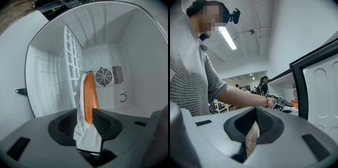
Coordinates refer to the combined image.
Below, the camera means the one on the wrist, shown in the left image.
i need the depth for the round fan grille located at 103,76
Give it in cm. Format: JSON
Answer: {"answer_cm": 23.5}
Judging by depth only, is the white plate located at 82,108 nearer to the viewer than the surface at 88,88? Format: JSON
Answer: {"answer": true}
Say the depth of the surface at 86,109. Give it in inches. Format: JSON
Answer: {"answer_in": 5.4}
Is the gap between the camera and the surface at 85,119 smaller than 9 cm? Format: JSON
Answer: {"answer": false}
